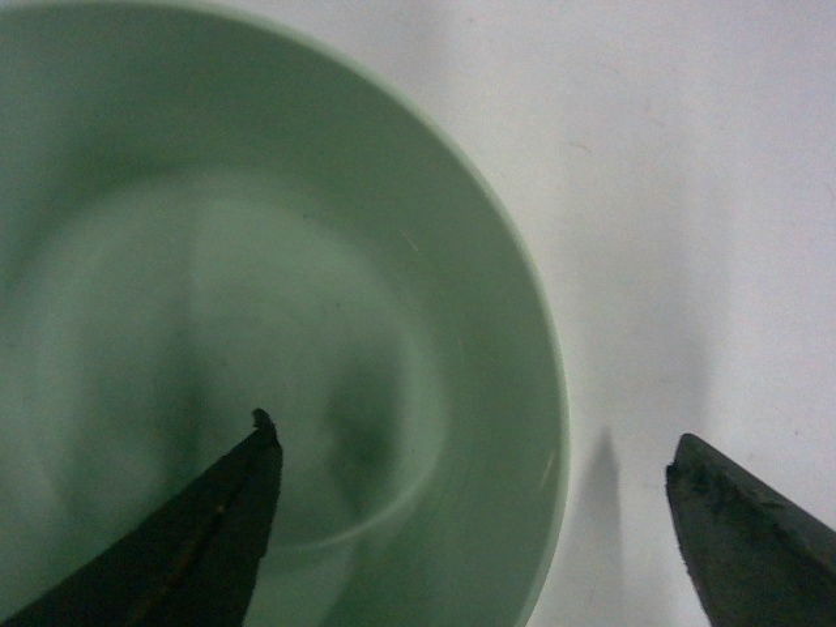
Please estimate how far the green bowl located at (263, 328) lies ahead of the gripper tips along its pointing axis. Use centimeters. The green bowl located at (263, 328): 2.0 cm.
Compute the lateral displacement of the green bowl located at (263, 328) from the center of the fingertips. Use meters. I'd say 0.046 m to the left.
